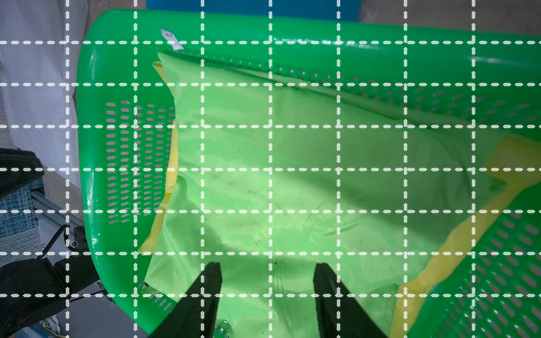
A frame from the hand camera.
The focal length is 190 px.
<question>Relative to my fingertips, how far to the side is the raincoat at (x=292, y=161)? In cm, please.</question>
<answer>Right 1.8 cm.</answer>
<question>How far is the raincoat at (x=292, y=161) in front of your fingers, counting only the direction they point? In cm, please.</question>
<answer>6.4 cm.</answer>
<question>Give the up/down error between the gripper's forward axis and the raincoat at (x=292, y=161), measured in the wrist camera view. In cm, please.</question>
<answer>Up 3.0 cm.</answer>
